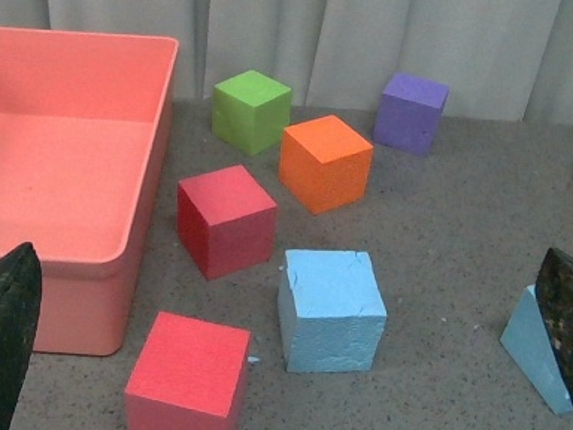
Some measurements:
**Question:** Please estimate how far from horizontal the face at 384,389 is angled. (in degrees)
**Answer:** 0 deg

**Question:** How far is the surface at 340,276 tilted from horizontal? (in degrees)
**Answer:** 1 deg

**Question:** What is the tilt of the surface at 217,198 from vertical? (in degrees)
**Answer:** 90 deg

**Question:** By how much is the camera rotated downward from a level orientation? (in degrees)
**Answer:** 39 deg

